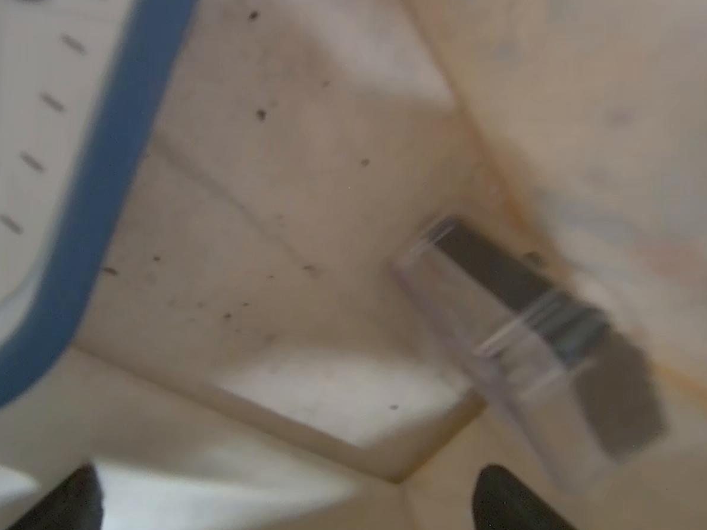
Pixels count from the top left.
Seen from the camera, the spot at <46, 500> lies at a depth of 7.1 centimetres.
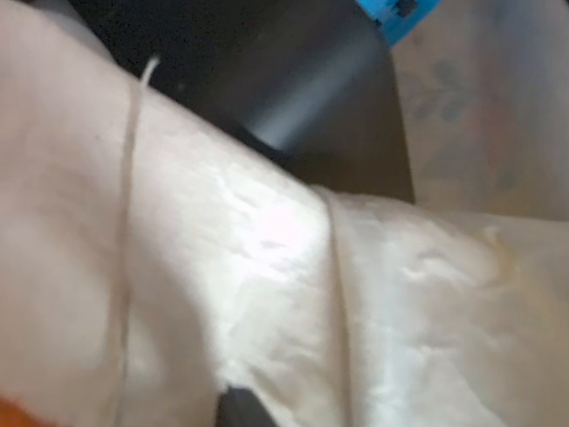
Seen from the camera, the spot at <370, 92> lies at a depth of 12.4 centimetres.
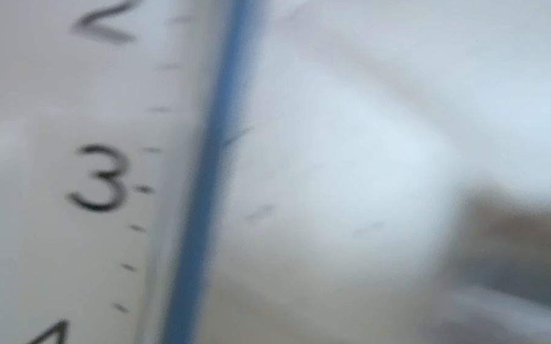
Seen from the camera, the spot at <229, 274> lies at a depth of 10.4 centimetres.
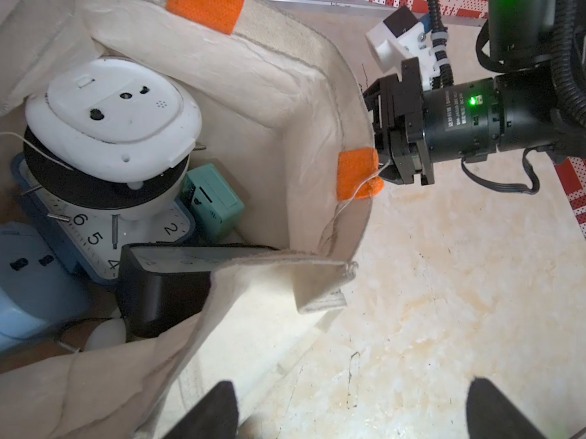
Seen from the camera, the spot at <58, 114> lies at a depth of 25.0 centimetres.
